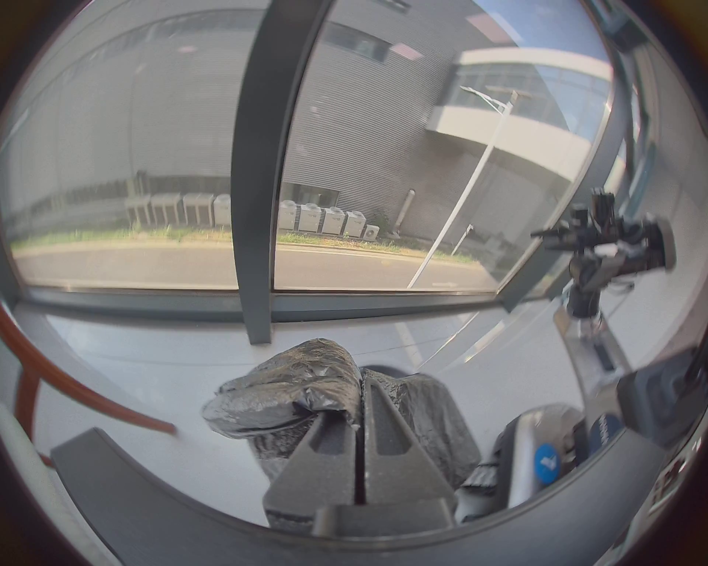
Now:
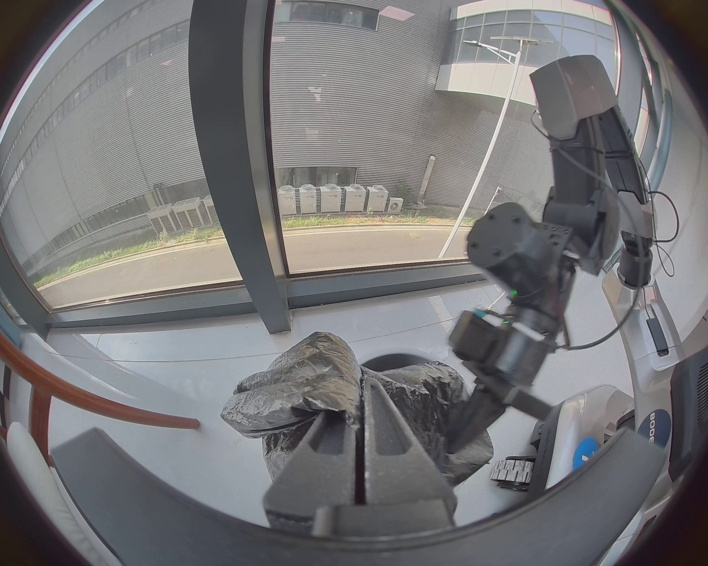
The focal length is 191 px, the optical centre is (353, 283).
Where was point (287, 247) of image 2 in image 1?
[276, 260]
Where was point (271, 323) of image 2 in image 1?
[254, 334]
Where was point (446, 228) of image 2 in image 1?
[417, 259]
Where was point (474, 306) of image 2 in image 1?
[439, 333]
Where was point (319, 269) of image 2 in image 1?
[303, 287]
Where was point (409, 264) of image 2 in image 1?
[384, 291]
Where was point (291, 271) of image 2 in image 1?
[275, 286]
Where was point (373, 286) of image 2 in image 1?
[351, 309]
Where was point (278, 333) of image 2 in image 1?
[259, 344]
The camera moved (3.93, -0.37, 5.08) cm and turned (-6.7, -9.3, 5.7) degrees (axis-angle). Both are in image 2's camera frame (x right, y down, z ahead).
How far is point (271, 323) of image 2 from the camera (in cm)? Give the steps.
Match in image 1: (254, 334)
Lens distortion: too large to triangulate
Estimated depth ≈ 44.6 cm
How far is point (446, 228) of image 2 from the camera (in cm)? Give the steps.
Match in image 1: (417, 259)
Lens distortion: too large to triangulate
Estimated depth ≈ 59.6 cm
